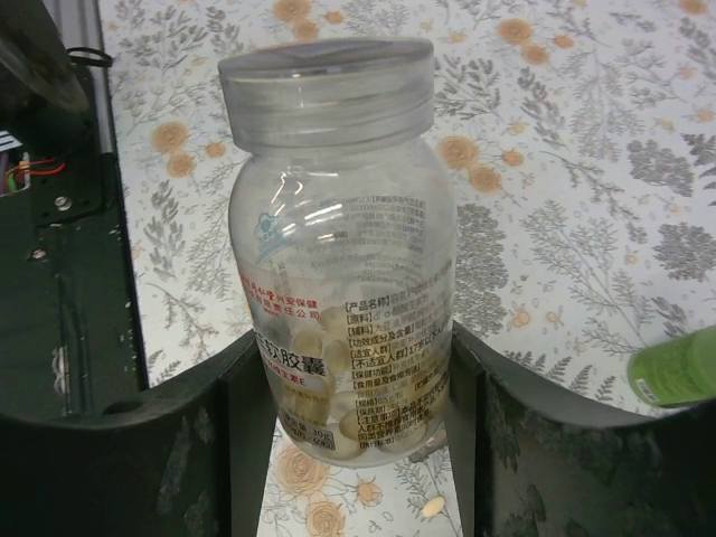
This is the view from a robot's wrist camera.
In camera coordinates, the surface at column 497, row 192 has a depth of 42.6 centimetres.
The scene depth at the surface at column 243, row 253 is 9.0 centimetres.
The camera sees the surface at column 698, row 132 at a depth of 44.2 centimetres.
The distance from the camera to the surface at column 282, row 461 is 34.7 centimetres.
